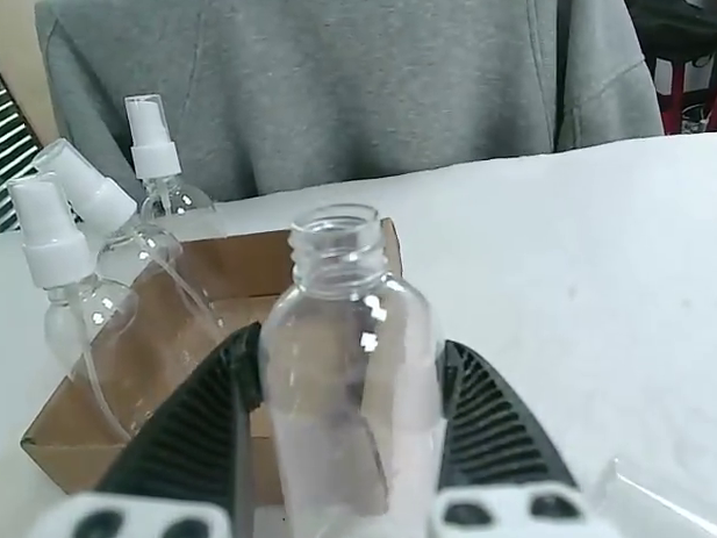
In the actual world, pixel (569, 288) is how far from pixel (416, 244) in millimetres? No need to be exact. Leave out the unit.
115
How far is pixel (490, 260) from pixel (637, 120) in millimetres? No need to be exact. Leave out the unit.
207
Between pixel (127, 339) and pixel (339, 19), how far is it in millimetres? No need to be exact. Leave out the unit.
287
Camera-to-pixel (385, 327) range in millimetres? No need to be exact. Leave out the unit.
116
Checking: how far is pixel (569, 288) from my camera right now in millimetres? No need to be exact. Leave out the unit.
314
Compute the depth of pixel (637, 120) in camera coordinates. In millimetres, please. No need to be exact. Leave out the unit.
439
